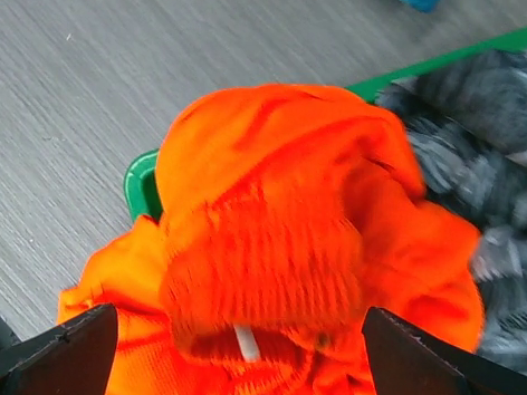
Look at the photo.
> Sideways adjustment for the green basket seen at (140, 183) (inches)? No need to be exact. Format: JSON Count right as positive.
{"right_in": -2}
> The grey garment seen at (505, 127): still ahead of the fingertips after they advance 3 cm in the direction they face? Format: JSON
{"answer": true}
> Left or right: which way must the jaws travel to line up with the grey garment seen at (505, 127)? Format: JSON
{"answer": "right"}
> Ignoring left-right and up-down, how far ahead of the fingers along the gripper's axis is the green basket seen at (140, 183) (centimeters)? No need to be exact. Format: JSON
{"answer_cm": 11}
